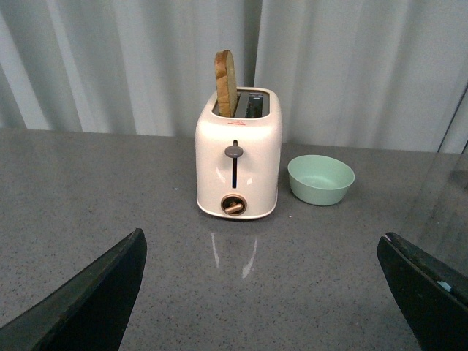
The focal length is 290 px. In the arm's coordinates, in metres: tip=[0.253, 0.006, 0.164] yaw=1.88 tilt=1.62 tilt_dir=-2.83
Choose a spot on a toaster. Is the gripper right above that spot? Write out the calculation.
Toaster: pixel (238, 156)
Going straight down, the gripper lands: below the image
Offset right in the image: about -0.002 m
Offset up in the image: about 0.271 m
Image right, in the arm's axes = (cos(yaw), sin(yaw)) = (cos(1.88), sin(1.88)) = (-0.304, 0.953)
Image up, in the arm's axes = (-sin(yaw), cos(yaw)) = (-0.953, -0.304)
Move = offset right * image right + offset up * image up = -0.002 * (-0.304, 0.953) + 0.271 * (-0.953, -0.304) = (-0.258, -0.084) m
Target = tip + move = (0.253, 0.006) + (-0.258, -0.084) = (-0.005, -0.078) m
Distance to move = sqrt((-0.258)^2 + (-0.084)^2) = 0.271 m
Lined up (within 0.02 m)? 0.271 >= 0.02, so no
